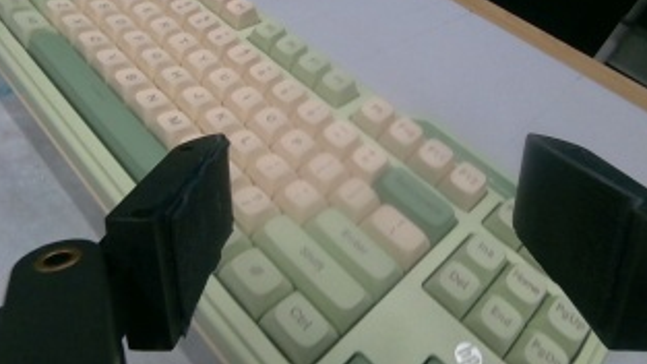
### Someone told to hand over the left one of the Ctrl key located at (298,329) and the green space bar, as seen in this photo, gives the Ctrl key located at (298,329). Was that wrong?
yes

### After rotating the image 360 degrees, is the green space bar on the right or left of the Ctrl key located at (298,329)?
left

